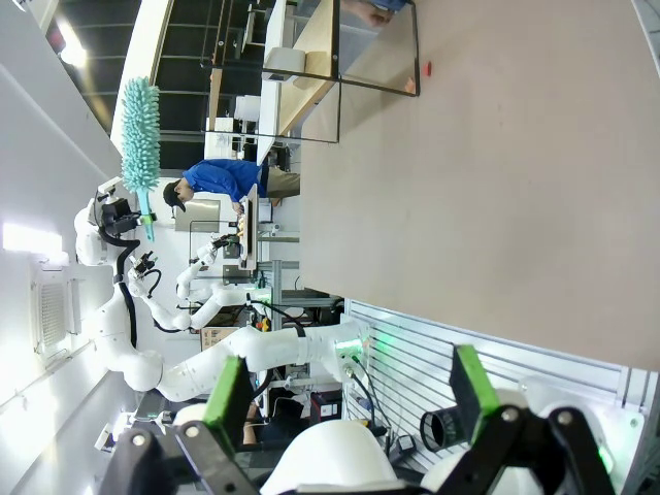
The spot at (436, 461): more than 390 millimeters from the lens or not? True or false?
True
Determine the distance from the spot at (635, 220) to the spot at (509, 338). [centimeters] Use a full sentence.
A straight line from the spot at (635, 220) to the spot at (509, 338) would be 20.7 centimeters long.
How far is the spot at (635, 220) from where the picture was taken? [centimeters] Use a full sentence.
The distance from the camera to the spot at (635, 220) is 24.8 centimeters.
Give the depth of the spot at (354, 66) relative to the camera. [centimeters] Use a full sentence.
From where the picture was taken, the spot at (354, 66) is about 85.2 centimeters away.
